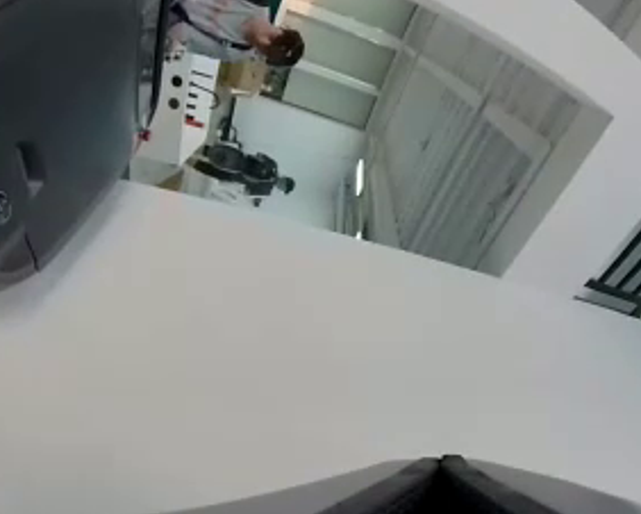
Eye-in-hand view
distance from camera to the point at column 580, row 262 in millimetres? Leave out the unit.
1188
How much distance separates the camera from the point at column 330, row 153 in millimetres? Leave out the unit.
6439
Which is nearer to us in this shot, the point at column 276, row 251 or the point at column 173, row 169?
point at column 276, row 251
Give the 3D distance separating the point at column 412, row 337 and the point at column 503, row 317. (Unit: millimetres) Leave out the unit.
432
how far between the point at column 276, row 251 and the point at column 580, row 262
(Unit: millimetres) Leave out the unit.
1234
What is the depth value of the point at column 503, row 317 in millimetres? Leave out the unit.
1074
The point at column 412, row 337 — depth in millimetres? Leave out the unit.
890
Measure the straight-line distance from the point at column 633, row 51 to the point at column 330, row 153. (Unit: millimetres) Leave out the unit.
5856
